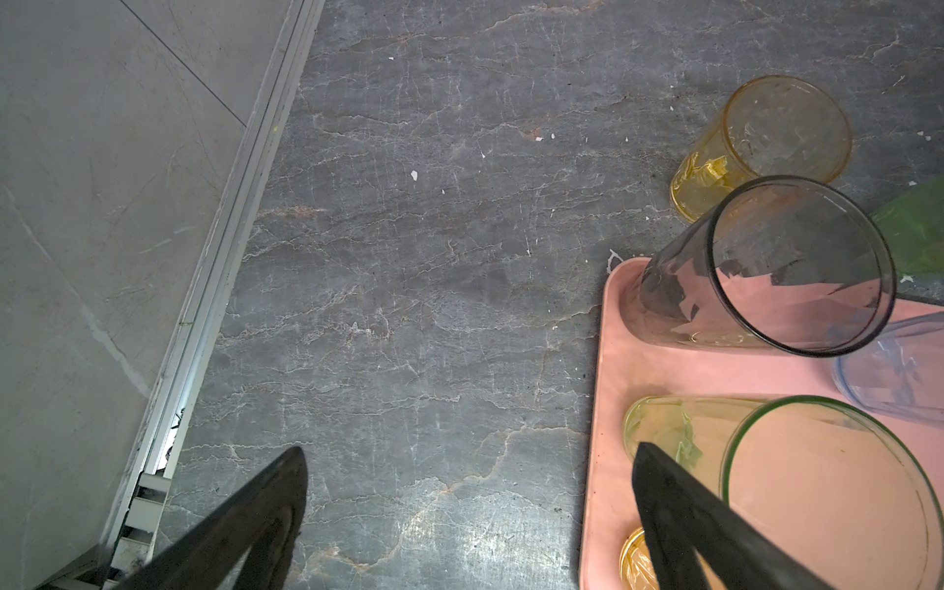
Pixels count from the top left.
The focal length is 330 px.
range to the pink tray at (640,369) from gripper tips:
23.5 centimetres.
